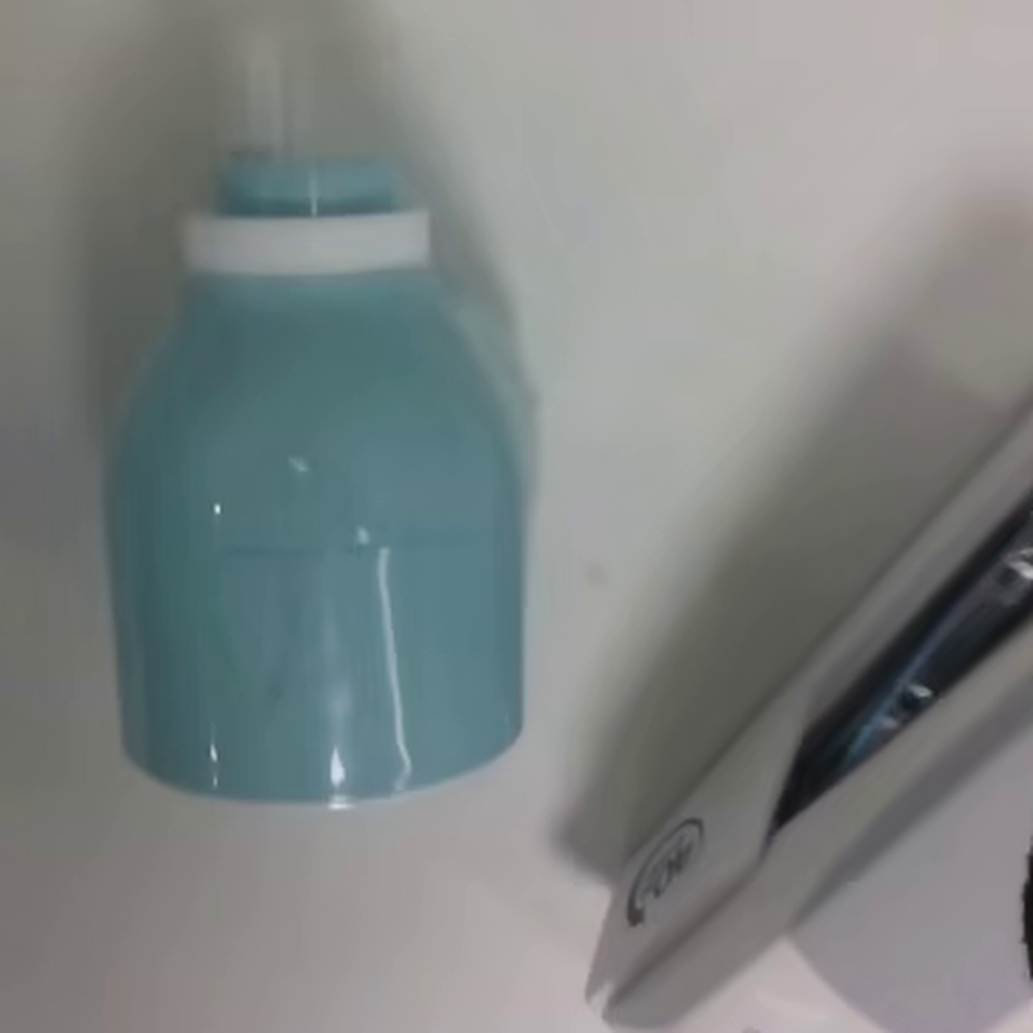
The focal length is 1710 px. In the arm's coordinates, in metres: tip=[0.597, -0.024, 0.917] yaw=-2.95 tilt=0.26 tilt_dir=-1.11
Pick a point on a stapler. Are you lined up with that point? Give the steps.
Stapler: at (963, 780)
Spot straight below the gripper: (476, 504)
Error right in the picture ≈ 0.068 m
Error up in the picture ≈ -0.041 m
Picture right, in the arm's axes = (cos(yaw), sin(yaw)) = (cos(-2.95), sin(-2.95)) = (-0.982, -0.190)
Picture up, in the arm's axes = (-sin(yaw), cos(yaw)) = (0.190, -0.982)
Move = error right × picture right + error up × picture up = 0.068 × (-0.982, -0.190) + (-0.041) × (0.190, -0.982) = (-0.075, 0.027) m
New position = tip + move = (0.597, -0.024) + (-0.075, 0.027) = (0.522, 0.003) m
Distance to move = √((-0.075)² + 0.027²) = 0.080 m
Lined up (within 0.02 m)? 0.080 ≥ 0.02, so no
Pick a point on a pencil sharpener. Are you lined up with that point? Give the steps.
Pencil sharpener: at (309, 555)
Spot straight below the gripper: (476, 504)
Error right in the picture ≈ -0.021 m
Error up in the picture ≈ -0.004 m
Picture right, in the arm's axes = (cos(yaw), sin(yaw)) = (cos(-2.95), sin(-2.95)) = (-0.982, -0.190)
Picture up, in the arm's axes = (-sin(yaw), cos(yaw)) = (0.190, -0.982)
Move = error right × picture right + error up × picture up = -0.021 × (-0.982, -0.190) + (-0.004) × (0.190, -0.982) = (0.020, 0.008) m
New position = tip + move = (0.597, -0.024) + (0.020, 0.008) = (0.617, -0.016) m
Distance to move = √(0.020² + 0.008²) = 0.022 m
Lined up (within 0.02 m)? 0.022 ≥ 0.02, so no
